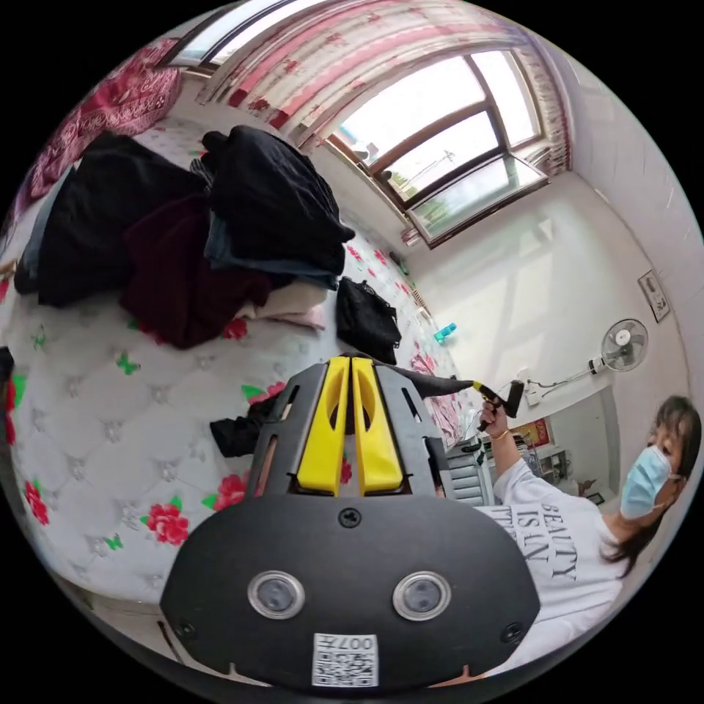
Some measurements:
Question: Say the depth of the spot at pixel x=251, y=313. Report lengths in cm. Return JSON.
Answer: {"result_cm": 60.0}

Question: whats closer to the camera the spot at pixel x=195, y=455 or the spot at pixel x=471, y=301
Return JSON.
Answer: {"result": "spot at pixel x=195, y=455"}

Question: Please tell me the depth of the spot at pixel x=211, y=238 as seen from the camera. Report lengths in cm. Return JSON.
Answer: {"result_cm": 36.8}

